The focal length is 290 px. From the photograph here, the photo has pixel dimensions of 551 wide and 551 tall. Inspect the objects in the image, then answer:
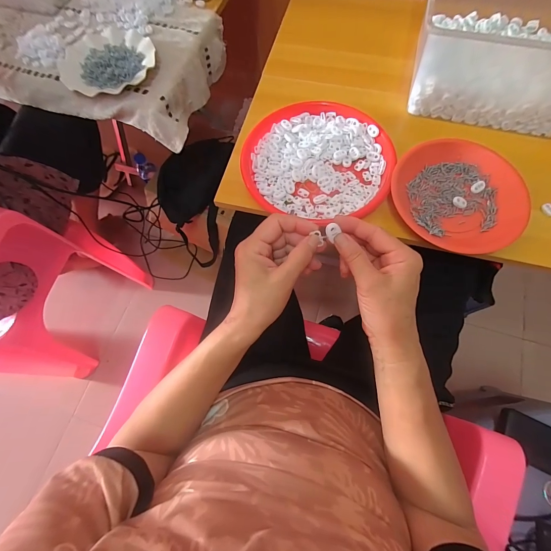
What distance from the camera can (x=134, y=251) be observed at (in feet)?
3.345

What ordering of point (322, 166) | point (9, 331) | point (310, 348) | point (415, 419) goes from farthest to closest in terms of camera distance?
point (9, 331) → point (310, 348) → point (322, 166) → point (415, 419)

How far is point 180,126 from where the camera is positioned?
1.888 ft

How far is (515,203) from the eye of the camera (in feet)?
1.376

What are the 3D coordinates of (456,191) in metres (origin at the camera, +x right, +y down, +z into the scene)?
(0.279, -0.129, 0.441)

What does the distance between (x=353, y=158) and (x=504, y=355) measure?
2.505 feet

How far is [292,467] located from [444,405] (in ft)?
1.001

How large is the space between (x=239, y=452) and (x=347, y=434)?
0.127 meters

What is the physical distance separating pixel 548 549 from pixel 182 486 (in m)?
0.566

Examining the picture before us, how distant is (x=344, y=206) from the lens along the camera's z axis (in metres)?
0.447

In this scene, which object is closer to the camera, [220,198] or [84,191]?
[220,198]

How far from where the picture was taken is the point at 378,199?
43.6 centimetres

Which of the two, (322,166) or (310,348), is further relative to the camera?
(310,348)

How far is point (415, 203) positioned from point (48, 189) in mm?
701

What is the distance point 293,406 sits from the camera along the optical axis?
1.121 ft

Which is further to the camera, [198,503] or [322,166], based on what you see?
[322,166]

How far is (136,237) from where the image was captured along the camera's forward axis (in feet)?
3.351

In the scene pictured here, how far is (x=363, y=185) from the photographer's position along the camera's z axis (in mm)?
461

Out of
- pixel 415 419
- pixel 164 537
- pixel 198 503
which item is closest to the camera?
pixel 164 537

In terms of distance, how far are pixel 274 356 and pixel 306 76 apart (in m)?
0.534

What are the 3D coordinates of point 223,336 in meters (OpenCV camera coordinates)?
(-0.052, 0.062, 0.295)

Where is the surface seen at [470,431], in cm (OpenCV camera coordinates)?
(24.7, 19.7, 35.7)

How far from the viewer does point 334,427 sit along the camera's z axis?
33.1cm
